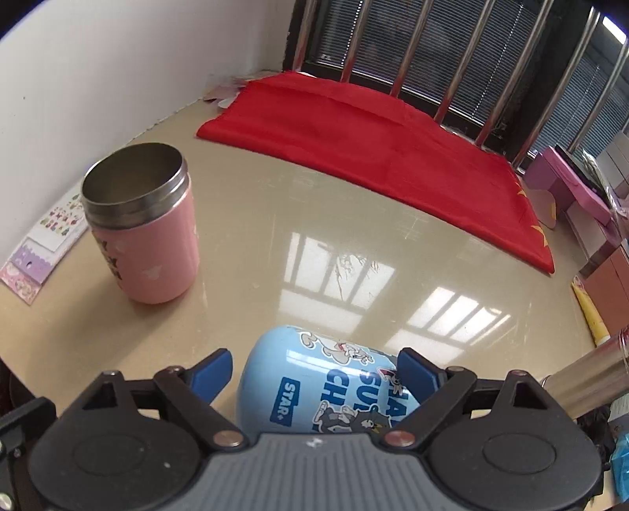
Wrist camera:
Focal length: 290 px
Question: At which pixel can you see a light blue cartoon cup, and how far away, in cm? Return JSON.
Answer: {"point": [315, 377], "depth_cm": 13.6}

